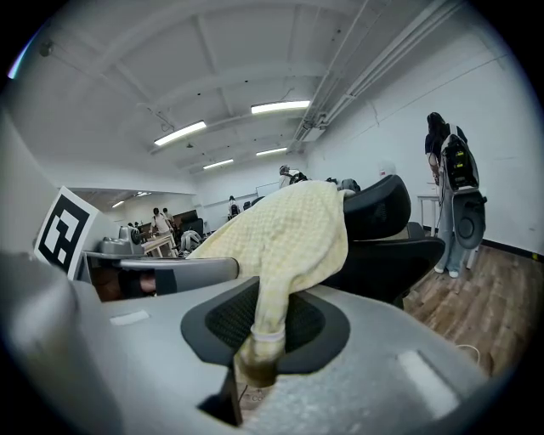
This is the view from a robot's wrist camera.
distance from the surface at 228,259 to the surface at 222,185 (meters) ... 5.58
the surface at 195,161 → the surface at 188,129 length (meters) ... 2.83
the surface at 248,117 distance from lens (meters) ... 2.95
camera-to-surface at 195,161 distance (meters) ... 4.42
